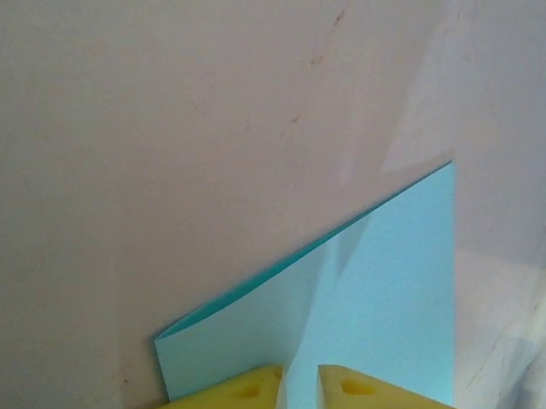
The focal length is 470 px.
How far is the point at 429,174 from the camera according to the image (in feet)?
0.405

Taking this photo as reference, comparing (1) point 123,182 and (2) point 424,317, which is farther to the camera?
(2) point 424,317

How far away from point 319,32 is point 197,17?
26 mm

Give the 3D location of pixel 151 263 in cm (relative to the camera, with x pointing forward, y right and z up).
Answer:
(7.1, -1.8, -0.9)

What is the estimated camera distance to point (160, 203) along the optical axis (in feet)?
0.229

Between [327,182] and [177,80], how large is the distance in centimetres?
3.9

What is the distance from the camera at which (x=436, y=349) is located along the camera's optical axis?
0.478 feet

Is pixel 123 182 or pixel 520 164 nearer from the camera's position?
pixel 123 182

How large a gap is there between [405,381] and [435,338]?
18mm

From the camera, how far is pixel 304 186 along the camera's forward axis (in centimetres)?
9.1

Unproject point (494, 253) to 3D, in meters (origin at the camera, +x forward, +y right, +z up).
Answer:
(0.166, 0.081, -0.018)

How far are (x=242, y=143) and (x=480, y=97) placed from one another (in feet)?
0.299

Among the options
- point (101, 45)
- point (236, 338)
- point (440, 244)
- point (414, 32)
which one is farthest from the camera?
point (440, 244)

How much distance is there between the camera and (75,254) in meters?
0.062

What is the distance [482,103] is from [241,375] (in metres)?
0.107

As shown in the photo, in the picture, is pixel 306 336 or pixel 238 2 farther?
pixel 306 336

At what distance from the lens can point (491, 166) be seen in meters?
0.150

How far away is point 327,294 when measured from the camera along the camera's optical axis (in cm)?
10.1

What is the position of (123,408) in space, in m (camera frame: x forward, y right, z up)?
(0.071, -0.023, -0.031)

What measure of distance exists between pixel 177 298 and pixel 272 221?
0.89 inches

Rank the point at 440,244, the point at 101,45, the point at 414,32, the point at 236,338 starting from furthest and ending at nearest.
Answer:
the point at 440,244 → the point at 414,32 → the point at 236,338 → the point at 101,45

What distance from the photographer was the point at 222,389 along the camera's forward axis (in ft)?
0.260

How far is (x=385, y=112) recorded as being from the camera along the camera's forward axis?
10.5 centimetres
